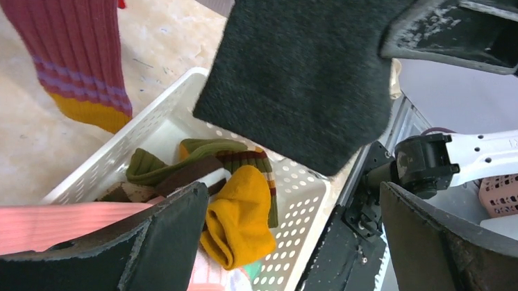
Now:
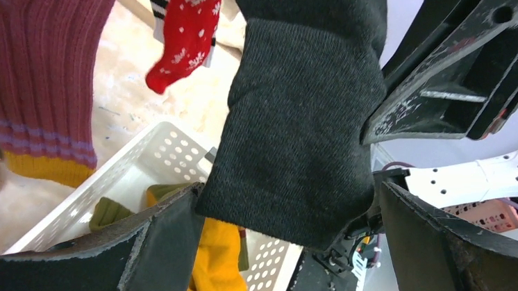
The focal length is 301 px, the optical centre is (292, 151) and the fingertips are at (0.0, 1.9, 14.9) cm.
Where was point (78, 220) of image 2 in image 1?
[116, 168]
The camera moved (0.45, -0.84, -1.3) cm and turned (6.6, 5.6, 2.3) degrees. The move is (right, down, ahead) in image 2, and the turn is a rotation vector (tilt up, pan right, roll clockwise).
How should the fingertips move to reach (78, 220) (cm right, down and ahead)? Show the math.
In image 1: (116, 168)
Lens distortion: small
Corrected for the turn = (116, 168) rotated by (-6.6, -5.6, -2.3) degrees = (72, 214)
Parallax in x = 72 − 78 = -6 px, too small to triangulate
Depth ≈ 28.9 cm
Right of the camera ≈ -20.9 cm
Down from the camera ≈ 6.7 cm
From the fingertips = (right, down, depth) − fingertips = (-20.9, 6.7, 28.9) − (0.0, 1.9, 14.9) = (-20.9, 4.8, 14.0) cm
Between the fingers? no
